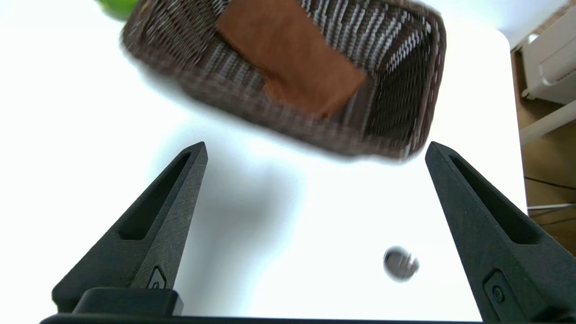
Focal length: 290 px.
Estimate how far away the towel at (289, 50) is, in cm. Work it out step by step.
Physical size ≈ 8.9 cm
Opposite edges: (262, 75), (317, 25)
Size in pixels = √((317 - 262)² + (75 - 25)²) = 74 px
Distance from the camera = focal length · physical size / size in pixels = 290 · 8.9 / 74 = 34.9 cm
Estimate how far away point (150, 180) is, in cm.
32.5
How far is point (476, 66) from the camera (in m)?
0.472
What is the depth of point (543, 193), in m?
1.211
